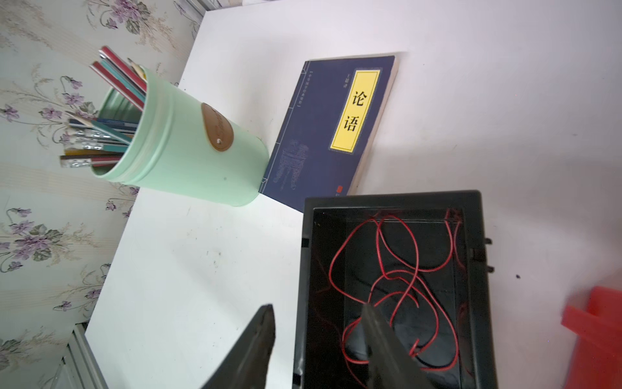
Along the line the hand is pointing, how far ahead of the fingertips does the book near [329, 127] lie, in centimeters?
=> About 20.7 cm.
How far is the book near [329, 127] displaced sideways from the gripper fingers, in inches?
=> Should be 0.7 in right.
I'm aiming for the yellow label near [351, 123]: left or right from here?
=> I'd say right.
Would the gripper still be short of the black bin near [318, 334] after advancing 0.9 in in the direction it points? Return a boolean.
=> true
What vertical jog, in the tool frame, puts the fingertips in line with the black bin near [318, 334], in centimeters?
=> Move the gripper 8.4 cm down.
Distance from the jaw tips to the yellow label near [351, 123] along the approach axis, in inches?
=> 7.7 in ahead.
